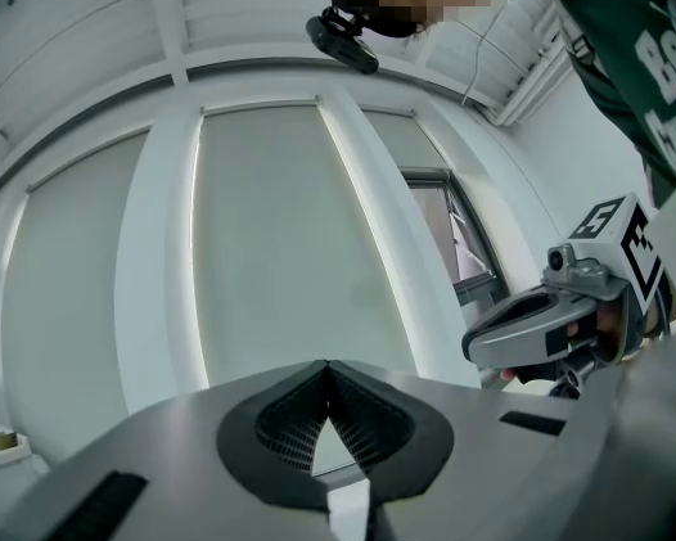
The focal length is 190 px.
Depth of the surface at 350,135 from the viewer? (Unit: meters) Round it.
0.82 metres
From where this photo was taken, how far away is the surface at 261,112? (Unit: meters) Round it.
0.90 metres
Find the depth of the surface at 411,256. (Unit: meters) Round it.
0.67 metres
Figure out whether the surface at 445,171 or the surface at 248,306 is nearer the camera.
the surface at 248,306
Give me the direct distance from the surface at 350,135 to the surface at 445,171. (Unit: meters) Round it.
0.77 metres
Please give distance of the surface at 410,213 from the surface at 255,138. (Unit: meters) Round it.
0.85 metres
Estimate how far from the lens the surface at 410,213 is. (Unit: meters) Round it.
0.67 metres
